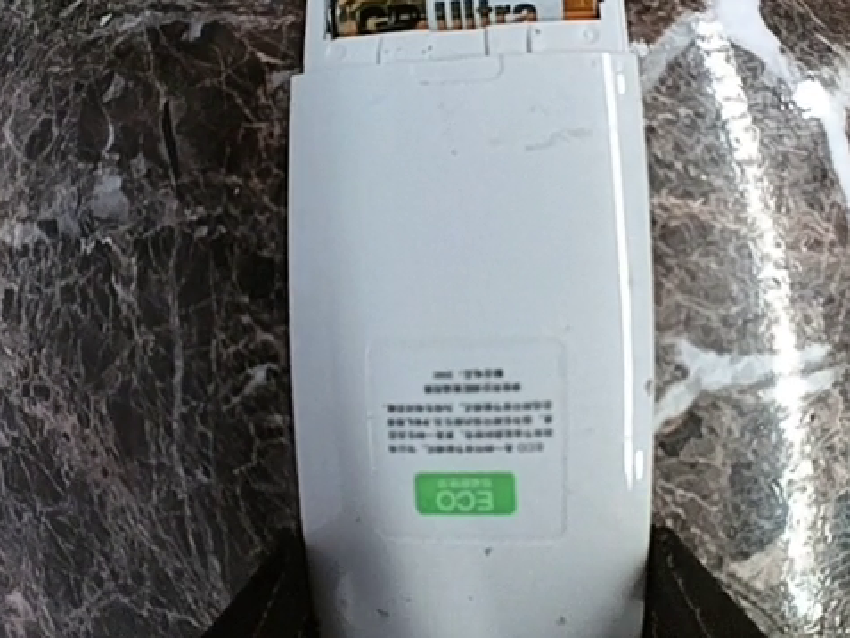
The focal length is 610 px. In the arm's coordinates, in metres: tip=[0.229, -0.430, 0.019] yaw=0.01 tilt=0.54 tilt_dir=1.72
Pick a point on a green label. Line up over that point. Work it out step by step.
Green label: at (441, 492)
Going straight down, the gripper lands at: (478, 564)
Offset right in the image ≈ -0.005 m
Offset up in the image ≈ 0.016 m
Image right, in the arm's axes = (cos(yaw), sin(yaw)) = (cos(0.01), sin(0.01)) = (1.000, 0.010)
Image up, in the arm's axes = (-sin(yaw), cos(yaw)) = (-0.010, 1.000)
Move = offset right * image right + offset up * image up = -0.005 * (1.000, 0.010) + 0.016 * (-0.010, 1.000) = (-0.005, 0.016) m
Target = tip + move = (0.229, -0.430) + (-0.005, 0.016) = (0.224, -0.414) m
Length of the move = sqrt((-0.005)^2 + 0.016^2) = 0.017 m
Lined up before moving (within 0.02 m)? 0.017 < 0.02, so yes
